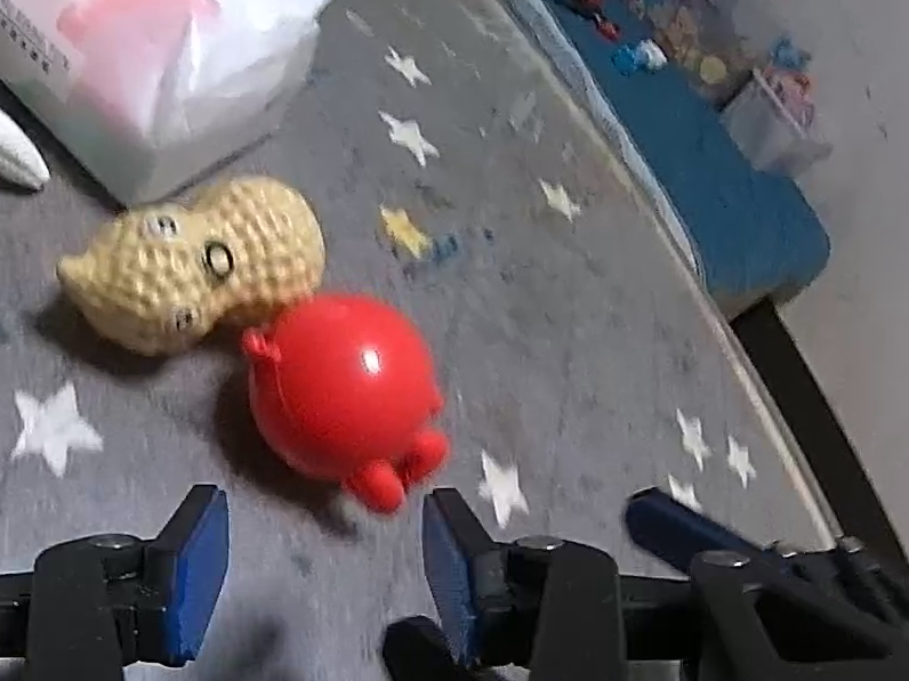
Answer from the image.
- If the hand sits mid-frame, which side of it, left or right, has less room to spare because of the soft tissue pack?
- left
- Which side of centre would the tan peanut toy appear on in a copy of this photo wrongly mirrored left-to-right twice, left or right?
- left
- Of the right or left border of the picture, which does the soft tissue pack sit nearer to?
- left
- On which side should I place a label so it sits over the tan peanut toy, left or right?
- left
